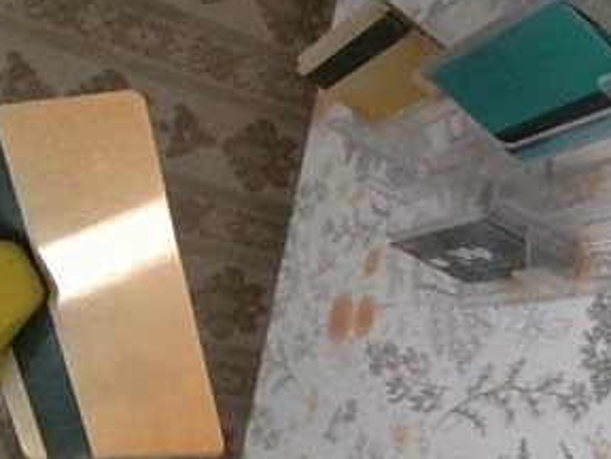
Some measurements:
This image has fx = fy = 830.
The spot at x=457, y=328 is at a depth of 0.462 m.
In this image, the depth of the spot at x=215, y=83 is roughly 0.797 m.
The image puts the spot at x=304, y=7 at a depth of 0.828 m.
The spot at x=508, y=341 has a depth from the camera of 0.414 m.
The spot at x=272, y=79 lies at roughly 0.816 m from the camera.
The spot at x=9, y=175 lies at roughly 0.201 m from the camera.
The distance between the lens and the spot at x=397, y=264 is 0.546 m.
